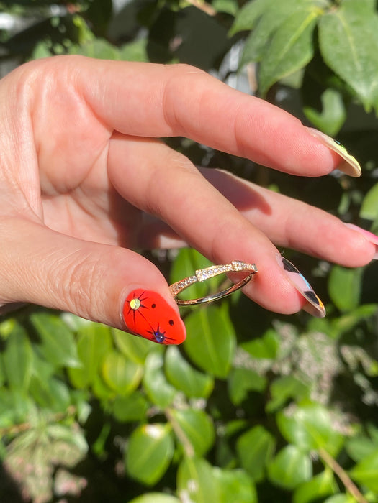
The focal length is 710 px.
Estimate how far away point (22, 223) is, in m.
0.257
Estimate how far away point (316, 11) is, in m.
0.285
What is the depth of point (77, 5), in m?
0.361
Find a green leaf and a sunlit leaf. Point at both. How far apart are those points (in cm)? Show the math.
Green leaf: at (288, 49), depth ≈ 27.8 cm
Sunlit leaf: at (210, 340), depth ≈ 34.6 cm
Gap across the image ≈ 12.5 cm
Depth gap = 34.6 - 27.8 = 6.8 cm
Total distance = sqrt(gap across the image^2 + depth gap^2) = sqrt(12.5^2 + 6.8^2) = 14.2 cm
